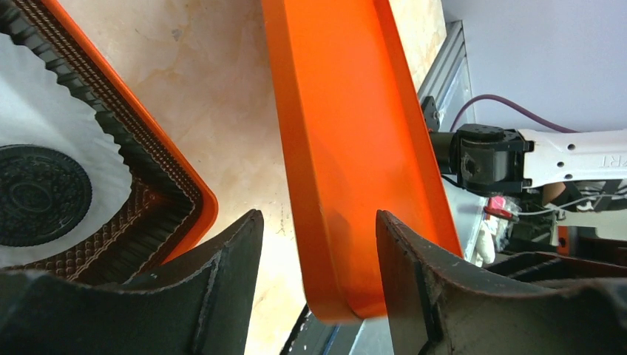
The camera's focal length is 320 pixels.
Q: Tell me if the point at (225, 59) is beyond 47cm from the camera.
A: no
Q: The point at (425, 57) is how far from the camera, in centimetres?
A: 51.4cm
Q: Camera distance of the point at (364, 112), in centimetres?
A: 22.0cm
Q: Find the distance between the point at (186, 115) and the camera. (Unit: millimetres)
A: 211mm
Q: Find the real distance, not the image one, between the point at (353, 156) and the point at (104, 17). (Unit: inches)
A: 6.1in
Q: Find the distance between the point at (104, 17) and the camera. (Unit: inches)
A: 6.6in
